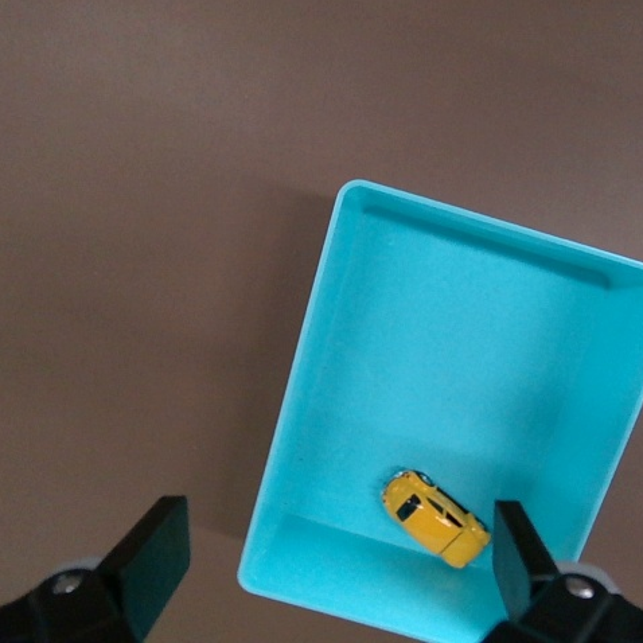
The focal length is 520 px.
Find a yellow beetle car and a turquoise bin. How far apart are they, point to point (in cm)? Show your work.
Yellow beetle car: at (440, 525), depth ≈ 45.4 cm
Turquoise bin: at (479, 353), depth ≈ 45.8 cm
Offset across the image ≈ 15.4 cm
Depth offset = 45.8 − 45.4 = 0.4 cm
Distance = √(offset across the image² + depth offset²) = √(15.4² + 0.4²) = 15.4 cm
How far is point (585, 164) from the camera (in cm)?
42.9
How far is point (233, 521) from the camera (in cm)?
49.5
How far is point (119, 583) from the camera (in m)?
0.113
